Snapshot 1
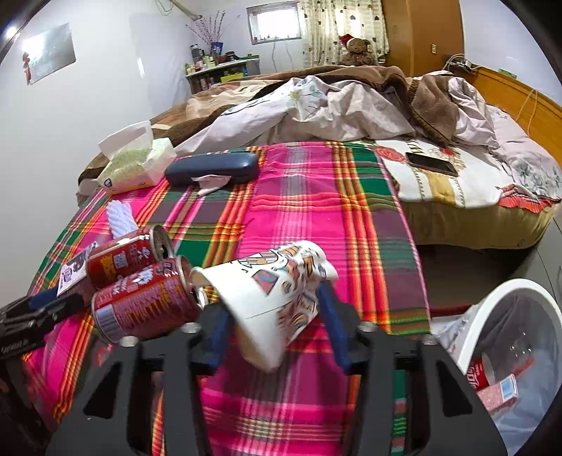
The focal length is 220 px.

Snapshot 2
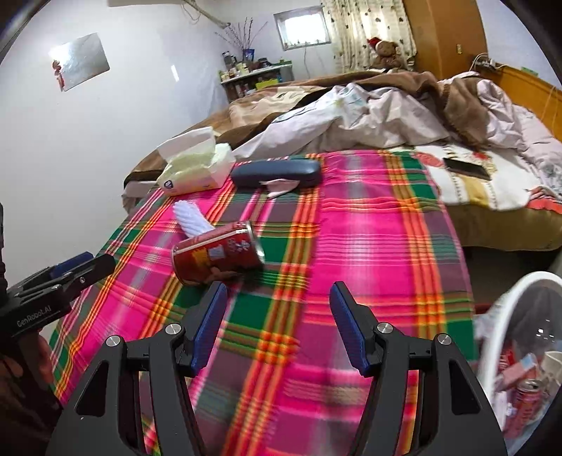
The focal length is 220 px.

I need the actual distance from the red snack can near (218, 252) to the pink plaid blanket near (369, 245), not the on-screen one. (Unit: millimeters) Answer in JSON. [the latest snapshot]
{"answer_mm": 149}

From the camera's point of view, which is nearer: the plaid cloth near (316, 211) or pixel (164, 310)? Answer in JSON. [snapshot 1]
{"answer": "pixel (164, 310)"}

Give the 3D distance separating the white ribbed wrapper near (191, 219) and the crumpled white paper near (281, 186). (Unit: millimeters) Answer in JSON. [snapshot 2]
{"answer_mm": 133}

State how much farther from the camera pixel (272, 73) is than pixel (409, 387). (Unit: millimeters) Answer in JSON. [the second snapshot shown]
{"answer_mm": 1776}

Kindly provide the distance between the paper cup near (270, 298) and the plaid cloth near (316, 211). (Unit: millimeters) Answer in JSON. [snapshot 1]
{"answer_mm": 137}

